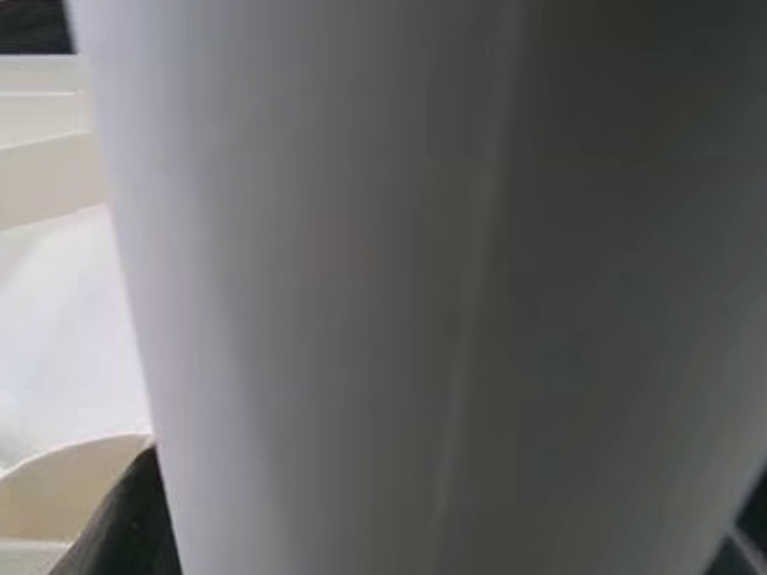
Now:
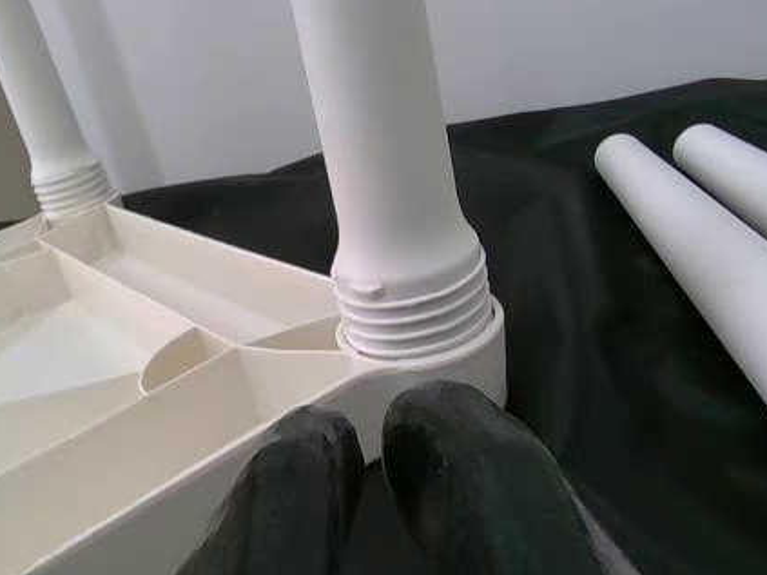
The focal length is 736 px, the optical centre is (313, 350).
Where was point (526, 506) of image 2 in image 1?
on the gripper
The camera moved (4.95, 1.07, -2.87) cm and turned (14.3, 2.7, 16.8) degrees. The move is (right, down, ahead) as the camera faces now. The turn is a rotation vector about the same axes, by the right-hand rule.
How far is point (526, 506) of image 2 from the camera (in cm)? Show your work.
Match in image 1: it moves with the camera, so can't triangulate
Estimated depth ≈ 6.6 cm
